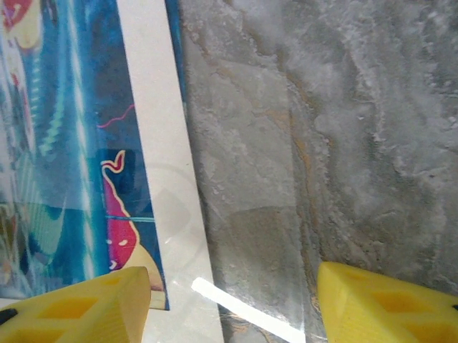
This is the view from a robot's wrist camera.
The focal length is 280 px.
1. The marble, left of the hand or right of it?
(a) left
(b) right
(b) right
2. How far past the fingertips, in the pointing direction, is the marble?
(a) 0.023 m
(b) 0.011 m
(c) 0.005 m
(a) 0.023 m
